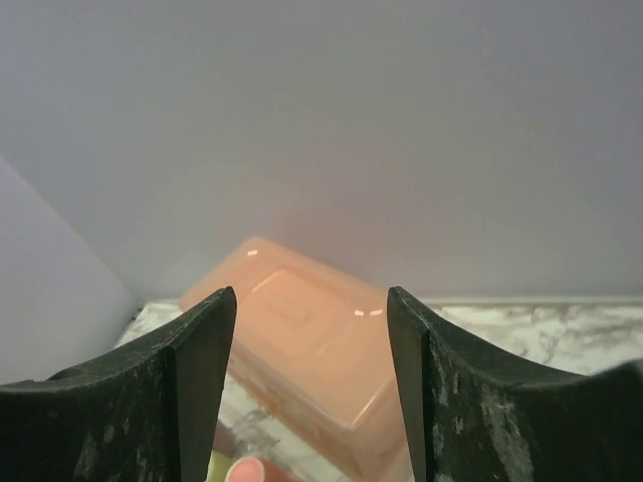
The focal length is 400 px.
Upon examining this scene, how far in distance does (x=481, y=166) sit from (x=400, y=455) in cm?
39.9

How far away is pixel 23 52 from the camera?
63.5 centimetres

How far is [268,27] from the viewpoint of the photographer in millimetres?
510

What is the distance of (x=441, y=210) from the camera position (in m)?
0.63

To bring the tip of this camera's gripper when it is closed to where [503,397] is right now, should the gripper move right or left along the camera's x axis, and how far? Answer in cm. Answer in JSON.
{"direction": "right", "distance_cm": 3.0}

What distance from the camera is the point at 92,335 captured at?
95.2cm

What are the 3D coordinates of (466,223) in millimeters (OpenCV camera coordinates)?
(230, -33, 636)

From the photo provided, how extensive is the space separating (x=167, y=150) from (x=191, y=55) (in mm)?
189

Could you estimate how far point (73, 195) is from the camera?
85.0 centimetres

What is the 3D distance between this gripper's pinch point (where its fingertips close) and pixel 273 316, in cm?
43.1

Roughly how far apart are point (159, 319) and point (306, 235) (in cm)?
48.8

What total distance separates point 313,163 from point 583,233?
42.8cm

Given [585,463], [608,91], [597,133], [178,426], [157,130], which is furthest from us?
[157,130]

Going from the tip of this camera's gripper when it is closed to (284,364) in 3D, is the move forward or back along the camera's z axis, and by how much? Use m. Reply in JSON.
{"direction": "forward", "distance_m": 0.349}

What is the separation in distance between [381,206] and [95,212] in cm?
63.9

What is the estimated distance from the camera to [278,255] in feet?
2.17

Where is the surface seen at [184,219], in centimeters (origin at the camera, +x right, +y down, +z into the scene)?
(-28.9, -5.1, 80.9)

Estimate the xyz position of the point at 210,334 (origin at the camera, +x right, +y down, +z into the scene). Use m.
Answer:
(-0.034, 0.027, 0.117)

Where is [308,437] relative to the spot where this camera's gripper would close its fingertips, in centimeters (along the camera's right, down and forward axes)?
(-1.5, 23.3, 36.2)

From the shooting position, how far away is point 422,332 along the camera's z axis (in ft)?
0.32

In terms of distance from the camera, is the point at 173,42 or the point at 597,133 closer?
the point at 597,133

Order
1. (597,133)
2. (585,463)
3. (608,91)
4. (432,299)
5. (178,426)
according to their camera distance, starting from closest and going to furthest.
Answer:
(585,463) → (178,426) → (608,91) → (597,133) → (432,299)

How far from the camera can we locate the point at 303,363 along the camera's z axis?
489mm

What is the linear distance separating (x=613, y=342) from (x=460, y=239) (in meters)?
0.28

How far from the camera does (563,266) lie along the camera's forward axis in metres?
0.64

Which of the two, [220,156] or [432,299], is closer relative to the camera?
[220,156]

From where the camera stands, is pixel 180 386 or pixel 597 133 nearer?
pixel 180 386
